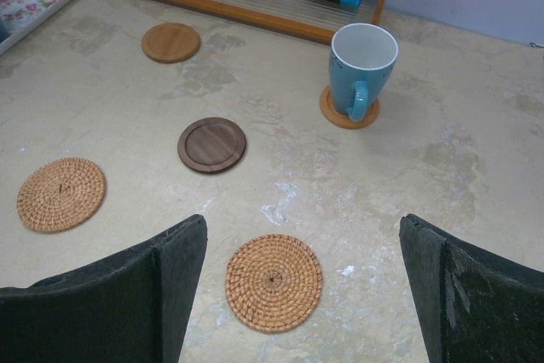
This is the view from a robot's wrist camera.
1. From the wrist camera view, how far is the dark brown coaster near (212, 141) from the fingertips? Reply in plain English.
Distance from the fingertips to the dark brown coaster near (212, 141): 325 millimetres.
2. Ignoring left-right and up-down, how far ahead of the fingers along the gripper's pointing direction is the blue mug near (363, 53)? Answer in a sentence.
The fingertips would draw even with the blue mug near (363, 53) after a forward move of 328 millimetres.
3. Side of the blue mug near (363, 53) with respect to the end effector: left or right? Answer in a sentence.
The blue mug near (363, 53) is positioned to the gripper's right.
